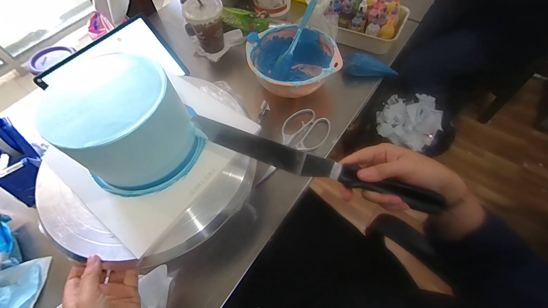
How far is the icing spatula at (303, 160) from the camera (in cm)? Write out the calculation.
Endpoints: (200, 130), (446, 208)
Actual span ≈ 30.5 cm
Span in the image = √((446 − 200)² + (208 − 130)²) = 258 px
Focal length ≈ 240 px
Distance from the camera = focal length × actual span / span in the image = 240 × 30.5 / 258 = 28.4 cm
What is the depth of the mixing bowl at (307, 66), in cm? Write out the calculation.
Endpoints: (246, 60), (342, 60)
Actual span ≈ 20.9 cm
Span in the image = 342 − 246 = 96 px
Distance from the camera = focal length × actual span / span in the image = 240 × 20.9 / 96 = 52.2 cm
